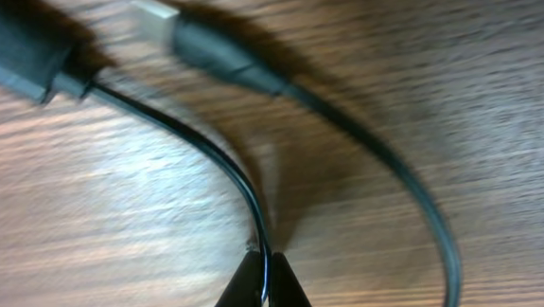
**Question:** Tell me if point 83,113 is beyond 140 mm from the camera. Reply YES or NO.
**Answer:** NO

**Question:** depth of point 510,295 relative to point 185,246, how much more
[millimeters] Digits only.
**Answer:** 28

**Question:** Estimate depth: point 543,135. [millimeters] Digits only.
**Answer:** 77

